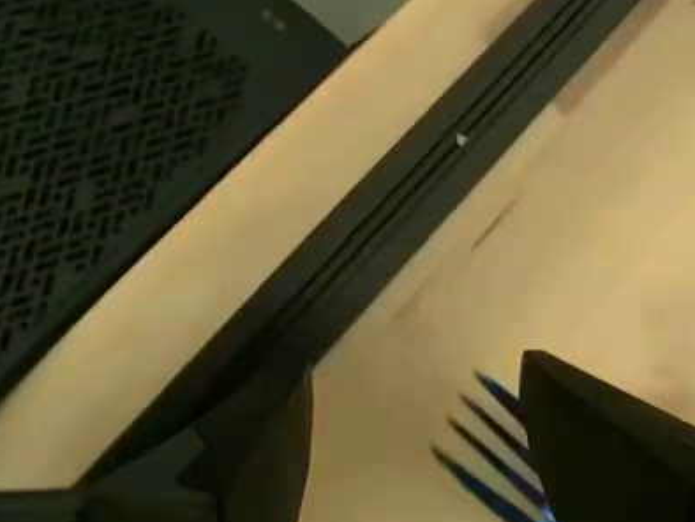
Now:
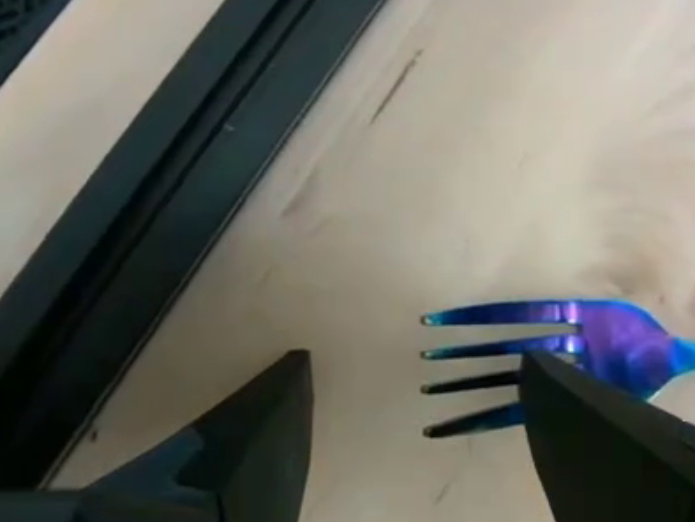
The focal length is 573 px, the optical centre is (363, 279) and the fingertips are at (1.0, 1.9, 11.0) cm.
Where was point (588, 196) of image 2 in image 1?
[642, 328]
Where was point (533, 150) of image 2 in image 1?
[600, 286]
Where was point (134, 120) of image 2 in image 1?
[299, 246]
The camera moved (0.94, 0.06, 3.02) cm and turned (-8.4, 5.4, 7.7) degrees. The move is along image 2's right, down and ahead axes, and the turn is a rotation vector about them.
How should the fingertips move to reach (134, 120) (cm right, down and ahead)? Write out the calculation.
Same point in image 1: (299, 246)
Lens distortion: small
With the camera's turn undone = (299, 246) rotated by (8.4, -5.4, -7.7) degrees = (232, 172)
Disparity in x = 232 − 134 = 98 px
Pixels from centre = 232 − 363 = -131 px
Depth = (focal length × move right − pixels from centre × move ahead) ÷ disparity = (573 × 0.94 − (-131) × 3.02) ÷ 98 = (538.62 − (-395.62)) ÷ 98 = 934.24 ÷ 98 = 9.5 cm
Right of the camera = (x − centre x) × depth ÷ focal length = (134 − 363) × 9.5 ÷ 573 = -3.8 cm
Down from the camera = (y − centre y) × depth ÷ focal length = (120 − 279) × 9.5 ÷ 573 = -2.6 cm
From the fingertips = (right, down, depth) − fingertips = (-3.8, -2.6, 9.5) − (1.0, 1.9, 11.0) = (-4.8, -4.5, -1.5) cm
Between the fingers? no
